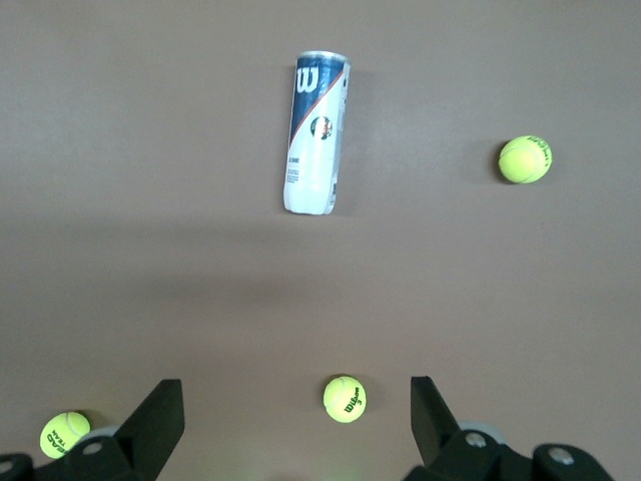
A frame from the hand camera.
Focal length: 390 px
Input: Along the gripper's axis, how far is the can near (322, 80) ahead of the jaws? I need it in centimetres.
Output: 35.9
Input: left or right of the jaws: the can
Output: right
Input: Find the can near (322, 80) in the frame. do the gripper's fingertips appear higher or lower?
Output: lower
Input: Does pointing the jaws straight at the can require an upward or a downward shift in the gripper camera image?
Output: up
